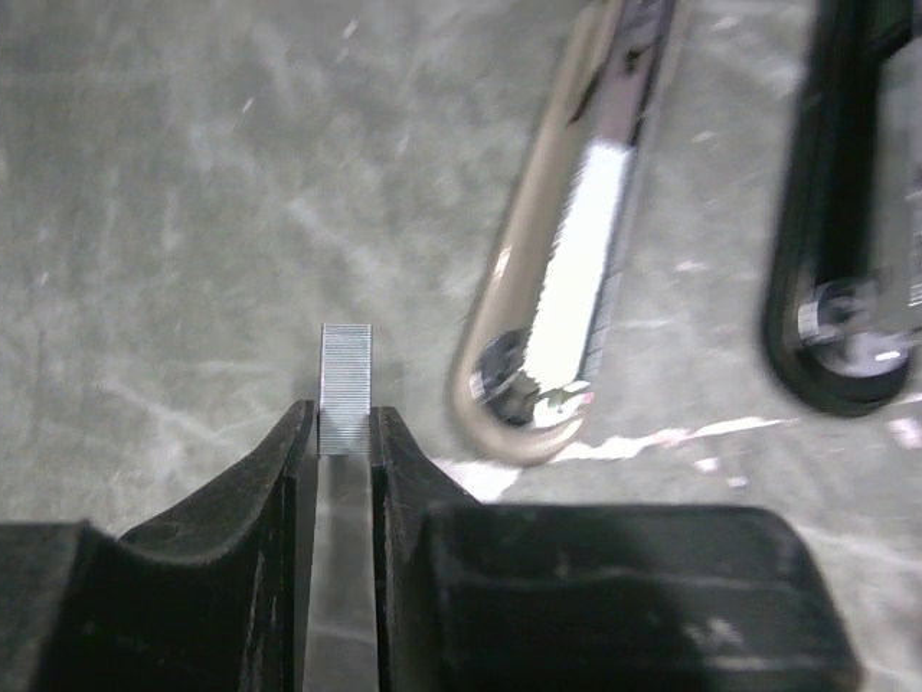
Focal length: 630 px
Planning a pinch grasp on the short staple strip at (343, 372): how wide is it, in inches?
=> 0.5 in
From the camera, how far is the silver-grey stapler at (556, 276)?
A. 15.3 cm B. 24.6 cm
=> A
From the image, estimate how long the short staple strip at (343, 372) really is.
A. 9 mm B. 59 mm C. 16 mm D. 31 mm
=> D
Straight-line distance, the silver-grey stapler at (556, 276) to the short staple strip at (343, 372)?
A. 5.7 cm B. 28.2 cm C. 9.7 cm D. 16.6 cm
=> A
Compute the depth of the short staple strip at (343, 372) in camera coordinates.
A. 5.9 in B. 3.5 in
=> A
